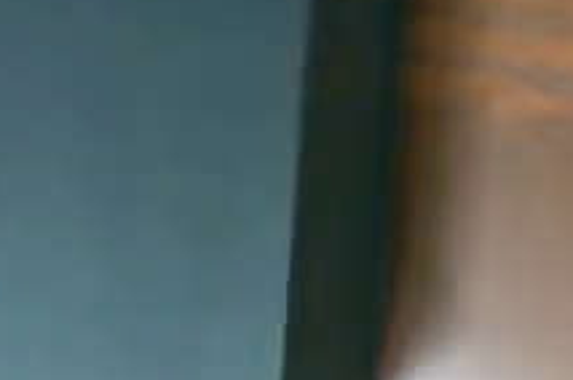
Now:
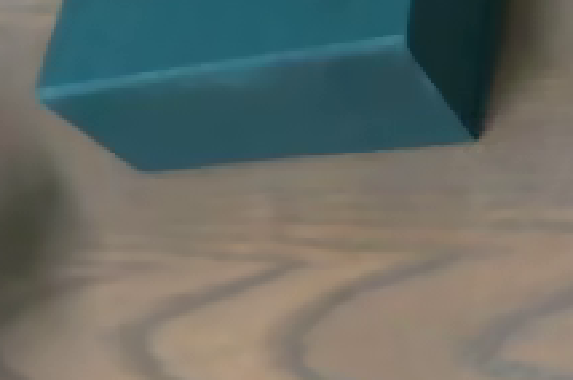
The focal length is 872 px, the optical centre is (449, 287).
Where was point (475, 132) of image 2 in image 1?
out of view
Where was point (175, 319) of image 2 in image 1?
out of view
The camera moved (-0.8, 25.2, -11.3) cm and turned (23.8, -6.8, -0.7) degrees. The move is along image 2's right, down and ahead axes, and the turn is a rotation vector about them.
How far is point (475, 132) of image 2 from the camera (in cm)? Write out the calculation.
In image 1: out of view, so can't triangulate
Depth by eye ≈ 40.4 cm
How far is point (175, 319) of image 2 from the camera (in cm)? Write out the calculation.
In image 1: out of view, so can't triangulate
Depth by eye ≈ 44.2 cm
